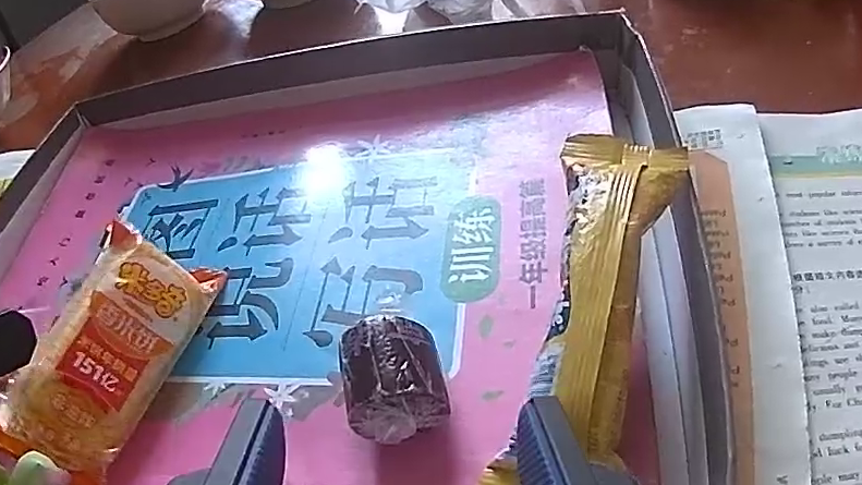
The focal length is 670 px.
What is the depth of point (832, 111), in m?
0.26
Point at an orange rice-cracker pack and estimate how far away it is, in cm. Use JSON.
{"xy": [95, 373], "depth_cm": 19.7}
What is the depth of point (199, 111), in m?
0.34
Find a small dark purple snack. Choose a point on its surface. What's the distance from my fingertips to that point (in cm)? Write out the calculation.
Where the fingertips would meet: at (411, 427), depth ≈ 12.9 cm
Small dark purple snack: at (391, 373), depth ≈ 17.2 cm
Ahead = object depth − fingertip depth = 17.2 − 12.9 = 4.3 cm
Right of the fingertips ≈ -0.5 cm
Down from the fingertips ≈ -0.3 cm
Straight-line distance = √(ahead² + right² + down²) = √(4.3² + (-0.5)² + (-0.3)²) = 4.3 cm
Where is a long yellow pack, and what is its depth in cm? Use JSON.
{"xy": [621, 185], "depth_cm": 18.1}
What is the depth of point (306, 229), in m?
0.26
